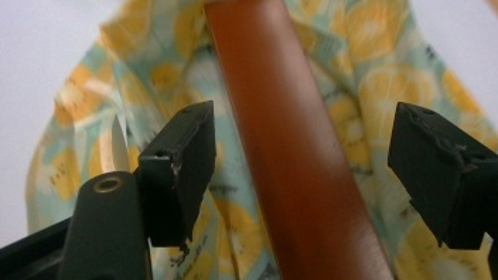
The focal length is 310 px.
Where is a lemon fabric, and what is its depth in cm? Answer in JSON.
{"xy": [146, 71], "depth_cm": 17.2}
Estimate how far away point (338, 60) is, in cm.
21.1
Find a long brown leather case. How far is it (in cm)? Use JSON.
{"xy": [320, 228], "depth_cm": 14.1}
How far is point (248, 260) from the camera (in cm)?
18.0
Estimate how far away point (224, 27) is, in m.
0.177
